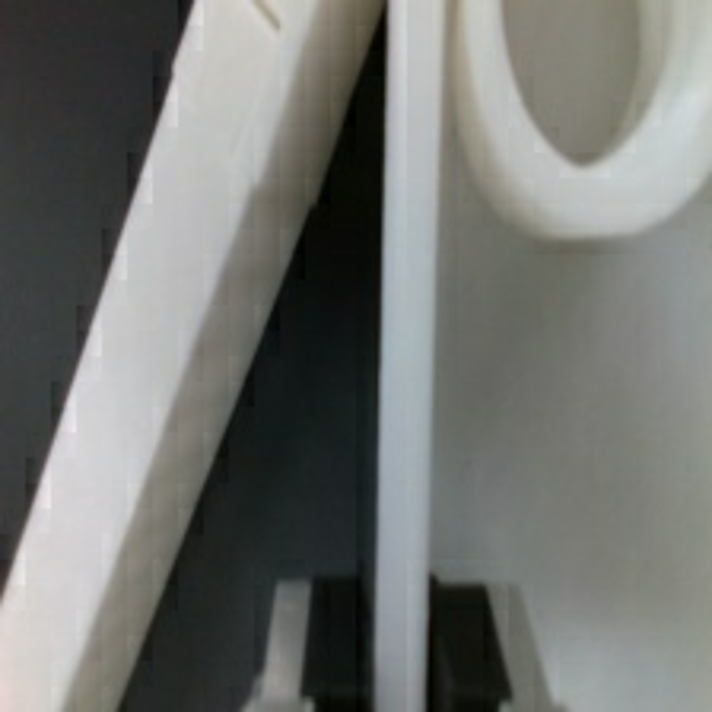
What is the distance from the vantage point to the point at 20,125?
14.4 centimetres

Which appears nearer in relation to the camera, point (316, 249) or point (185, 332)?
point (185, 332)

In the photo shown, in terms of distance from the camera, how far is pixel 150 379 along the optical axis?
0.10 meters

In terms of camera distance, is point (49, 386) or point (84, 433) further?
point (49, 386)

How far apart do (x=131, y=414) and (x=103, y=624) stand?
0.100 ft

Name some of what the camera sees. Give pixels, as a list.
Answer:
- round socket [589,128]
- broad white band [192,351]

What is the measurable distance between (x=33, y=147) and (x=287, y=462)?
9.0 cm

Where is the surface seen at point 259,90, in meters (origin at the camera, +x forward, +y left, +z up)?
(0.094, 0.019, 0.027)

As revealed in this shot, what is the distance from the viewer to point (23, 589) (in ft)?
0.38

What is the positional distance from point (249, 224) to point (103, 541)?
0.167ft

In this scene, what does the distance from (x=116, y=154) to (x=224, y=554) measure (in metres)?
0.07

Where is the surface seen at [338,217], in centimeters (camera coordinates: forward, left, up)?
(12.2, 0.6, 1.8)

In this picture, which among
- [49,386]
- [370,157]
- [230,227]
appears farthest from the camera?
[49,386]

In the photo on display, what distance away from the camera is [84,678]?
11.6 centimetres

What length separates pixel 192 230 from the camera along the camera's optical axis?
100 mm

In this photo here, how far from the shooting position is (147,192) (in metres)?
0.10

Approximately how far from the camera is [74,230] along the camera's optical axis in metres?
0.14

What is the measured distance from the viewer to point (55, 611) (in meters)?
0.11
